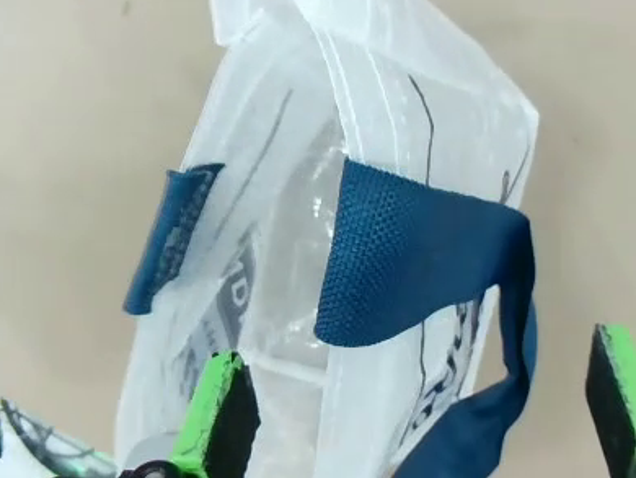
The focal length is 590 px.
**Need depth of pixel column 372, row 239 from the camera. (Unit: centimetres)**
12.2 cm.

**Need depth of pixel column 279, row 398 from the camera. (Unit: centimetres)**
45.3 cm.

**Need depth of pixel column 2, row 113 from the camera. (Unit: centimetres)**
47.9 cm.

**Need depth of pixel column 124, row 250 from the camera. (Unit: centimetres)**
46.7 cm.

**Need depth of pixel column 46, row 403 from the camera. (Unit: centimetres)**
52.8 cm.

**Need depth of pixel column 204, row 407 from the camera. (Unit: centimetres)**
11.4 cm.

**Find the real distance, not the image one, between pixel column 204, row 407 and pixel column 124, row 250. (Unit: centimetres)**
37.9 cm.

**Tell me the distance from the viewpoint to pixel column 366, row 268. (Unit: centimetres)**
12.4 cm.

